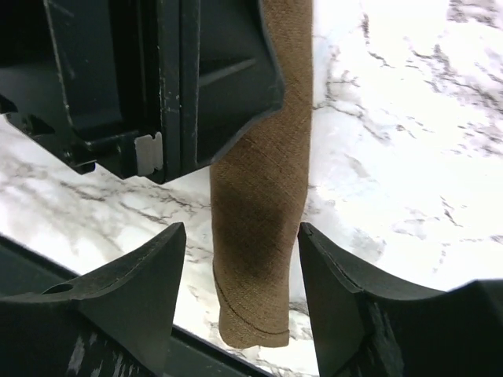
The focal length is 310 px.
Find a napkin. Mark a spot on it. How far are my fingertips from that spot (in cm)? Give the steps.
Where the fingertips would meet: at (240, 231), depth ≈ 14.9 cm
Napkin: at (259, 236), depth ≈ 15.7 cm
Ahead = object depth - fingertip depth = 15.7 - 14.9 = 0.8 cm
Right of the fingertips ≈ 0.9 cm
Down from the fingertips ≈ 0.4 cm
Distance = sqrt(ahead^2 + right^2 + down^2) = sqrt(0.8^2 + 0.9^2 + 0.4^2) = 1.3 cm
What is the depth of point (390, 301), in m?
0.05
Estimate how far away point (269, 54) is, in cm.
11.1
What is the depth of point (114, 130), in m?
0.06
